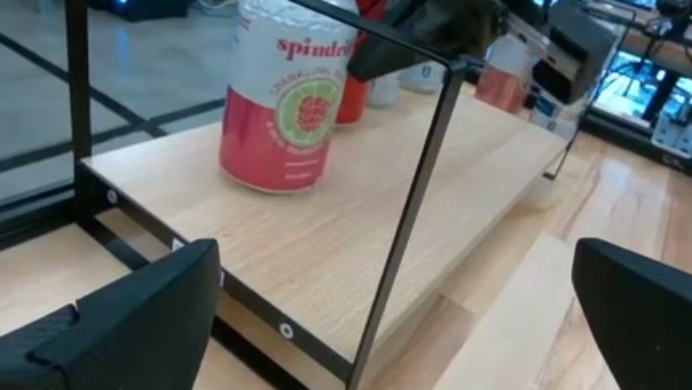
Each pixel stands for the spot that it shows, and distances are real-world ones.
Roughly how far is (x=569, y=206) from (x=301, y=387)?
1.207 feet

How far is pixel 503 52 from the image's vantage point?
655 millimetres

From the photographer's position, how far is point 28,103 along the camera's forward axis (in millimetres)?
1939

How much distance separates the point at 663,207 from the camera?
0.578 metres

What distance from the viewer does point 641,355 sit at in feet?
0.286

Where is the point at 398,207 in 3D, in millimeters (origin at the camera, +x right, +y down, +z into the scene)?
(35, 8, 348)

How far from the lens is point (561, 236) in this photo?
1.529 ft

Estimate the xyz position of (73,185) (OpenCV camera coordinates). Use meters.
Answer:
(-0.166, -0.006, 0.316)

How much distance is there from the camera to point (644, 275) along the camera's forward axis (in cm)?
8.6

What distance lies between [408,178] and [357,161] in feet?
0.134

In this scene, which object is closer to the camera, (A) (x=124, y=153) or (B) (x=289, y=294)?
(B) (x=289, y=294)

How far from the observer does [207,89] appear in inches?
95.85

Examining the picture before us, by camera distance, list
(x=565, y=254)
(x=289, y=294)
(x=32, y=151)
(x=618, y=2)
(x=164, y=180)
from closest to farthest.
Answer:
(x=289, y=294), (x=164, y=180), (x=565, y=254), (x=32, y=151), (x=618, y=2)

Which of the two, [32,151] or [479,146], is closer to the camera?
[479,146]

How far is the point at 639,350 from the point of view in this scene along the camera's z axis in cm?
8.7

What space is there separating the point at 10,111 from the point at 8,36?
66.2 cm

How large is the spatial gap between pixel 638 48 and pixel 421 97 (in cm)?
148.7

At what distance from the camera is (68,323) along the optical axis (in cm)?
7.0

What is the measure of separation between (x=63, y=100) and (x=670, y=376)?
90.73 inches

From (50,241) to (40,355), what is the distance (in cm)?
28.3

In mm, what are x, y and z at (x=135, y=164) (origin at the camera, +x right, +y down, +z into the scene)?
(-129, -19, 318)

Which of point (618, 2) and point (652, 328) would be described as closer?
point (652, 328)

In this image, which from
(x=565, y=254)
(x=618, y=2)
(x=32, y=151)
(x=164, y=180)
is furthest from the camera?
(x=618, y=2)
